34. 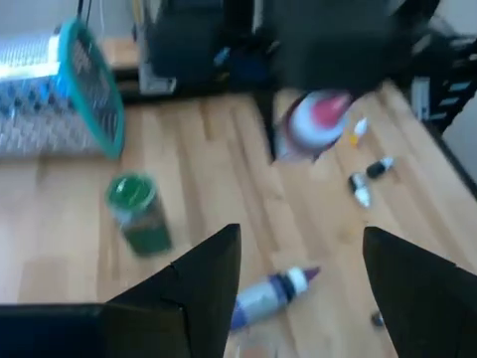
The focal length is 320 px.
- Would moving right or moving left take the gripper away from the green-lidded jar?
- Right
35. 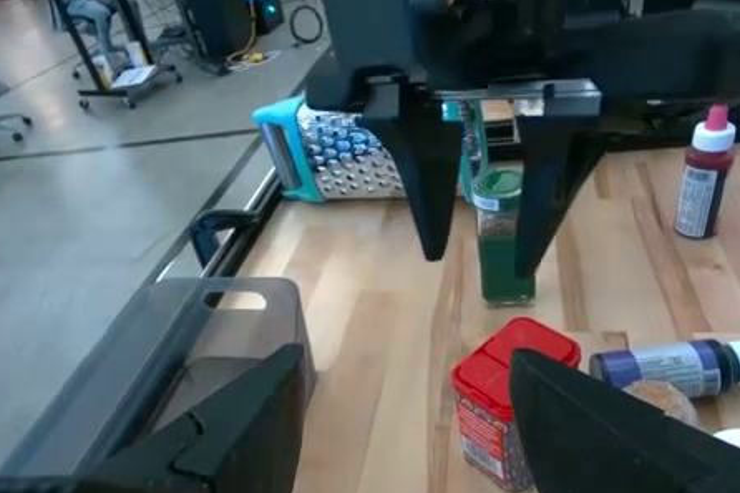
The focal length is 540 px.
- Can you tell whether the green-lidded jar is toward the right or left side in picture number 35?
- Right
